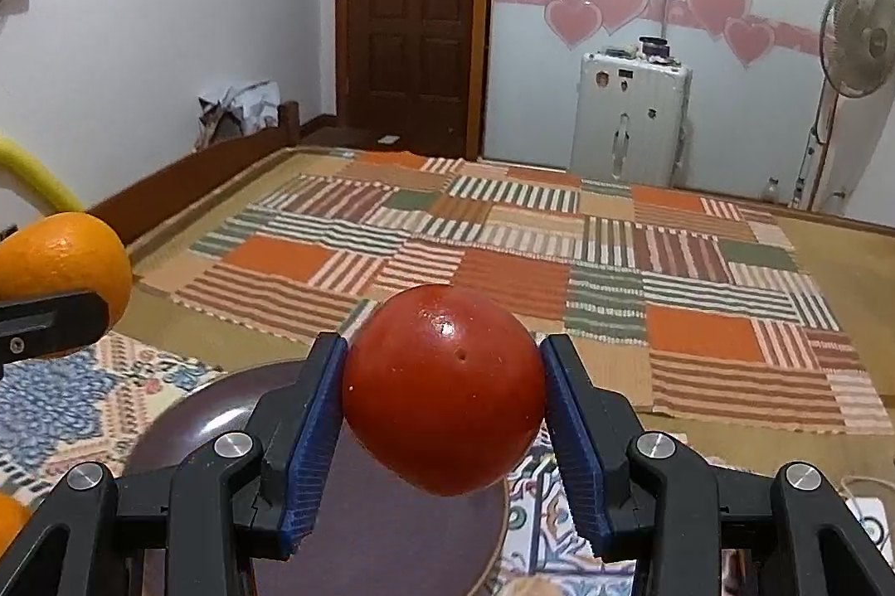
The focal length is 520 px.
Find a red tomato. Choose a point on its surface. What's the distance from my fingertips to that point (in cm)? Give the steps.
Where the fingertips would meet: at (443, 366), depth ≈ 12.9 cm
Red tomato: at (442, 371), depth ≈ 9.8 cm
Forward = object depth − fingertip depth = 9.8 − 12.9 = -3.1 cm
Right of the fingertips ≈ 0.0 cm
Down from the fingertips ≈ -0.8 cm
Distance = √(forward² + right² + down²) = √((-3.1)² + 0.0² + (-0.8)²) = 3.2 cm
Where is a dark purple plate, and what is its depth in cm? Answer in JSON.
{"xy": [391, 559], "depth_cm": 19.7}
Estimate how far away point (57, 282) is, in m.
0.133
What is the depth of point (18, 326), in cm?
10.9
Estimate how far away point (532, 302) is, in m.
0.751
